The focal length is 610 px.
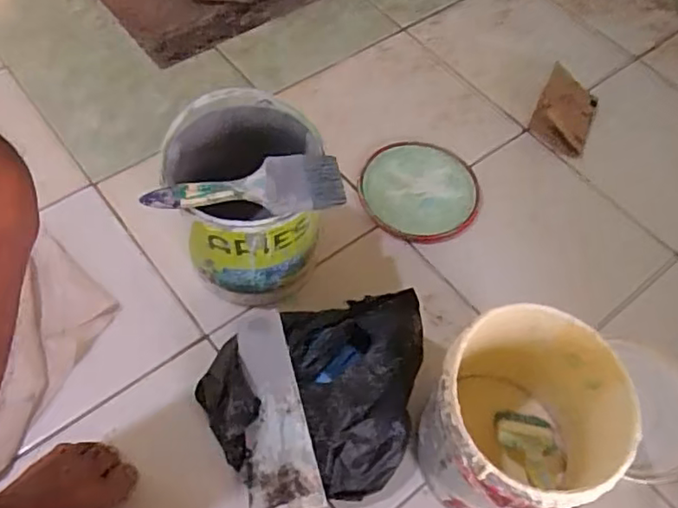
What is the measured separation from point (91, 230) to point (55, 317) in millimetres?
132

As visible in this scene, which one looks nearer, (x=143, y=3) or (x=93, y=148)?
(x=93, y=148)

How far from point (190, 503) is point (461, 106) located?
72.5cm

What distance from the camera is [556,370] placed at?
64.1 cm

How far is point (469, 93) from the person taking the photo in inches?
40.63

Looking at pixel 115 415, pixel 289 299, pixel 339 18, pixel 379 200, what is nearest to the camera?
pixel 115 415

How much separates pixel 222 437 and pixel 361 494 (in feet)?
0.530

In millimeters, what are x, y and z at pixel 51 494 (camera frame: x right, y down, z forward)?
(-285, 239, 607)

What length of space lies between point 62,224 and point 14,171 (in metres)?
0.496

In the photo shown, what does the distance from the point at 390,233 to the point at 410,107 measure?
259mm

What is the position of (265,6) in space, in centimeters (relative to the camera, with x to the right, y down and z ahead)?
(-13.9, -46.8, 115.5)

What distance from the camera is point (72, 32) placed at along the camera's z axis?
45.60 inches

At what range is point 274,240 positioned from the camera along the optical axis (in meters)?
0.679

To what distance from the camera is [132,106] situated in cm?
98.4

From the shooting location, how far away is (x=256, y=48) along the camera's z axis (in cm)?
108.8

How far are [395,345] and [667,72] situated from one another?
79.6 centimetres

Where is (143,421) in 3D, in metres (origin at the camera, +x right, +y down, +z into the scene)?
(-0.228, 0.196, 0.713)

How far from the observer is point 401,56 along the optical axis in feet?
3.605

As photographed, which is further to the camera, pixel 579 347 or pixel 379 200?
pixel 379 200

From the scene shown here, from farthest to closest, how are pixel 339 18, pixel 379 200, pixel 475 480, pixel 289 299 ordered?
pixel 339 18 → pixel 379 200 → pixel 289 299 → pixel 475 480

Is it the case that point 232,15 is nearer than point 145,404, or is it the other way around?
point 145,404

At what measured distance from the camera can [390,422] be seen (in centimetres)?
65.0

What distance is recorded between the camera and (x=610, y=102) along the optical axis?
1.049 m
